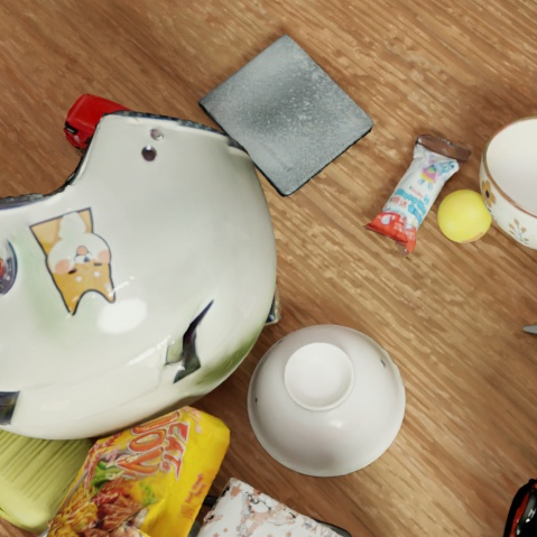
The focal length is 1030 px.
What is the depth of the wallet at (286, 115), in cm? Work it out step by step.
Endpoints: (243, 65), (331, 161)
True size ~ 10.8 cm
Apparent size = sqrt((331 - 243)**2 + (161 - 65)**2) = 130 px
Depth = focal length * true size / apparent size = 1030 * 10.8 / 130 = 85.6 cm
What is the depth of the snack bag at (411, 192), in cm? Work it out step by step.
Endpoints: (448, 140), (389, 237)
True size ~ 8.9 cm
Apparent size = sqrt((448 - 389)**2 + (237 - 140)**2) = 114 px
Depth = focal length * true size / apparent size = 1030 * 8.9 / 114 = 80.4 cm
